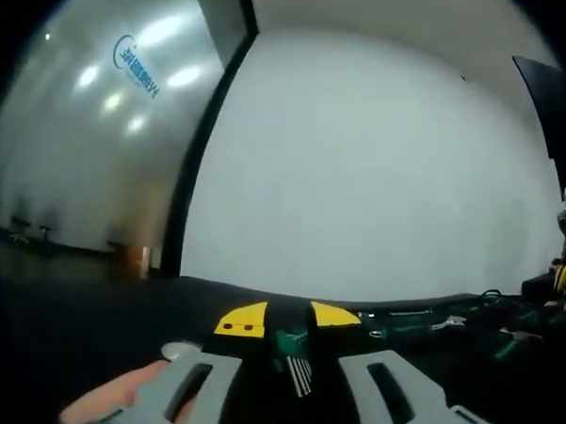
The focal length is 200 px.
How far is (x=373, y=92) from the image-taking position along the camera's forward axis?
2.482 ft

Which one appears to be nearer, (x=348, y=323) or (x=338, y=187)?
(x=348, y=323)

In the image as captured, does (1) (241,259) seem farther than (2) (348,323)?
Yes

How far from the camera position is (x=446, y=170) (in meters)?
0.65

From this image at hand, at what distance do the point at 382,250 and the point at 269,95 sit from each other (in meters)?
0.78

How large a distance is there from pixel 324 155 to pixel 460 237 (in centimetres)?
67.3

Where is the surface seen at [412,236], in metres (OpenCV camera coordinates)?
(0.468, 0.086, 0.608)

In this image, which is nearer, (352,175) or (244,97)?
(352,175)

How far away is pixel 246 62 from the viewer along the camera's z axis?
863mm

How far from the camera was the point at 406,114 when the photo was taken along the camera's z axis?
2.365ft

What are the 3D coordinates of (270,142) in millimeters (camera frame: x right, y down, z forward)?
(-48, -263, 724)

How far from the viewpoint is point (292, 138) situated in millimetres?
721

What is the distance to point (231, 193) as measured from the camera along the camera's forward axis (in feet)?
2.27

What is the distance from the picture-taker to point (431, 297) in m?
0.55

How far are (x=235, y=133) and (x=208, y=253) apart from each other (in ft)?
1.55

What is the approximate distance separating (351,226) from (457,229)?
49.7 centimetres

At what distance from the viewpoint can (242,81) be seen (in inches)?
32.37

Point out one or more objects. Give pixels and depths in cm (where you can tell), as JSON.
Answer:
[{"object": "white wall", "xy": [380, 160], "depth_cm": 67.8}, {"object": "open toolbox", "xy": [428, 321], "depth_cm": 22.7}, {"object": "glass partition", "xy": [88, 132]}]
